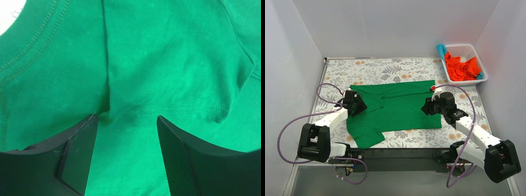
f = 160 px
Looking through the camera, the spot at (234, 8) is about 167 millimetres away.
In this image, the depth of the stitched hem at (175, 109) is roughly 187 millimetres.
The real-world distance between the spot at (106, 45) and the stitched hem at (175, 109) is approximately 106 millimetres.
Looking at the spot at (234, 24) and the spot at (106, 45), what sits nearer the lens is the spot at (106, 45).
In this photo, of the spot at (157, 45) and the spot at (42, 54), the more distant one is the spot at (157, 45).
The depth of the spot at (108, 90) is 156 millimetres.
